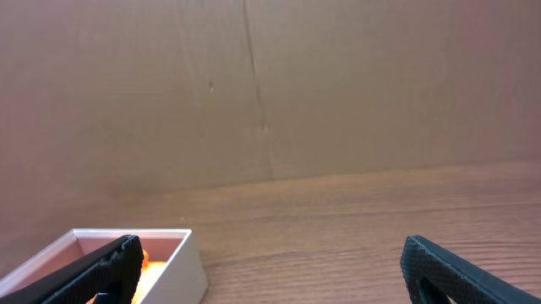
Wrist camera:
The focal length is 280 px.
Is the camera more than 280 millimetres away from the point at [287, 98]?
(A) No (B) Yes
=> B
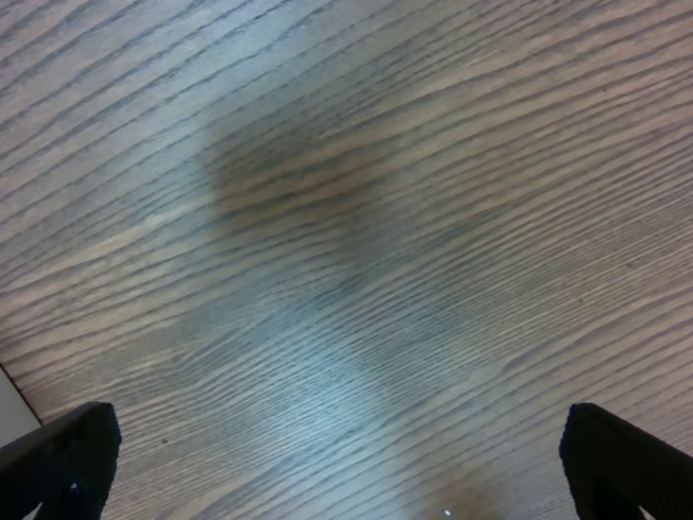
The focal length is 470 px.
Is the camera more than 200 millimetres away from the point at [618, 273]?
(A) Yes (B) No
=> A
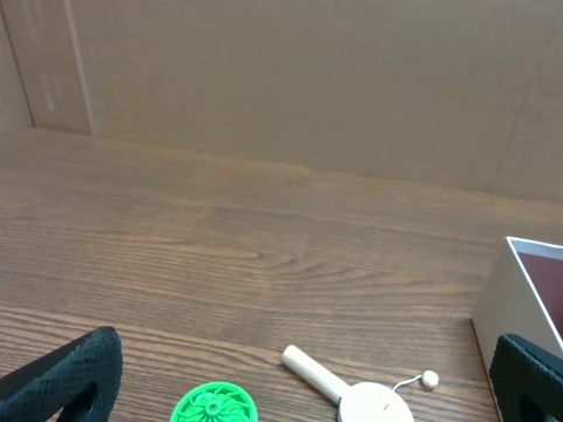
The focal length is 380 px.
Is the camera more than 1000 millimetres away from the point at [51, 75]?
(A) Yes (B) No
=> B
